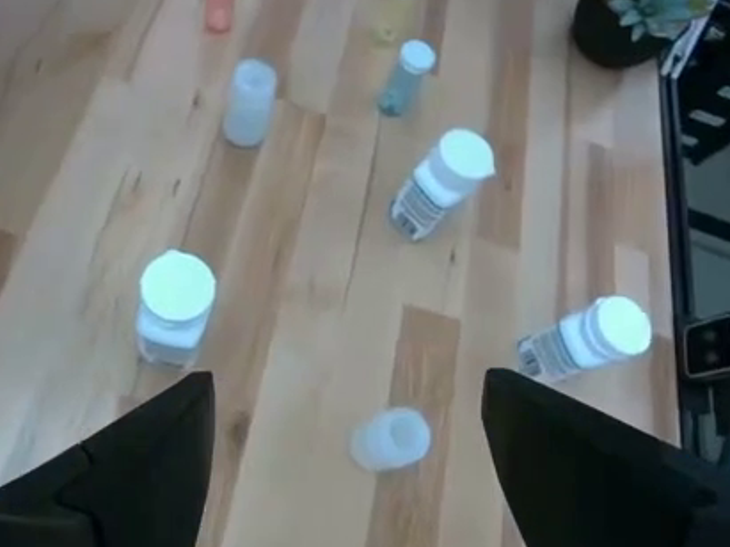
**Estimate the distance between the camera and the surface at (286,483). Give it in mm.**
about 351 mm

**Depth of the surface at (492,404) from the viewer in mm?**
about 104 mm

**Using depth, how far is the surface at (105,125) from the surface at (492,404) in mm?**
about 394 mm

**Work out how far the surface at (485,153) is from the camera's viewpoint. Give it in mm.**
about 399 mm

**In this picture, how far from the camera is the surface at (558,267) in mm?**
about 488 mm

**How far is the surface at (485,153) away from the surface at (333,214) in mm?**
about 117 mm

